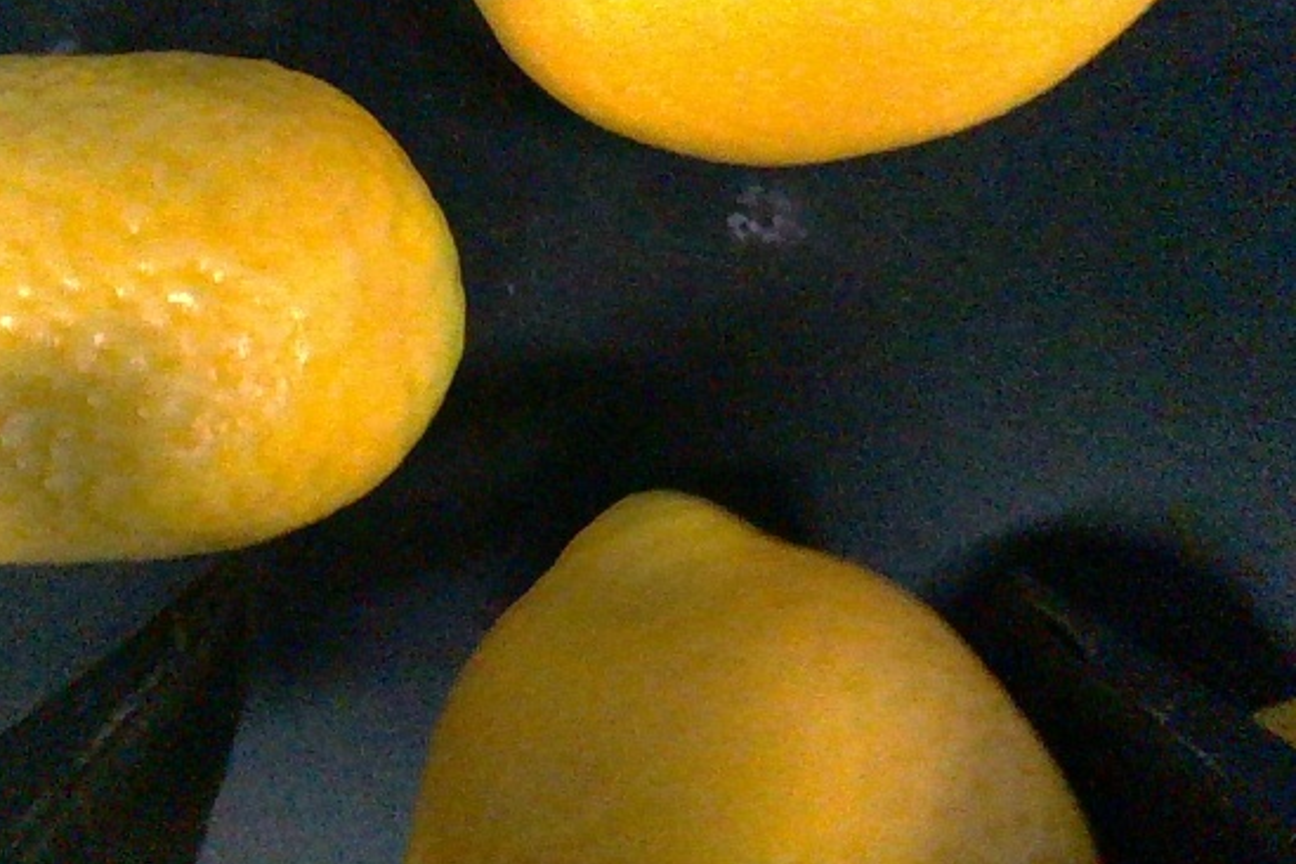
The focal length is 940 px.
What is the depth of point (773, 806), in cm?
6.5
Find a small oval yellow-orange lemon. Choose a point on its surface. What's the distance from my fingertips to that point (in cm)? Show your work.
Where the fingertips would meet: pixel (614, 602), depth ≈ 10.0 cm
Small oval yellow-orange lemon: pixel (730, 758), depth ≈ 6.7 cm
Forward = object depth - fingertip depth = 6.7 - 10.0 = -3.3 cm
Right of the fingertips ≈ 0.6 cm
Down from the fingertips ≈ 0.4 cm
Total distance = √(forward² + right² + down²) = √((-3.3)² + 0.6² + 0.4²) = 3.4 cm
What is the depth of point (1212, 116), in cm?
12.8
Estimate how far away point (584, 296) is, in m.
0.12
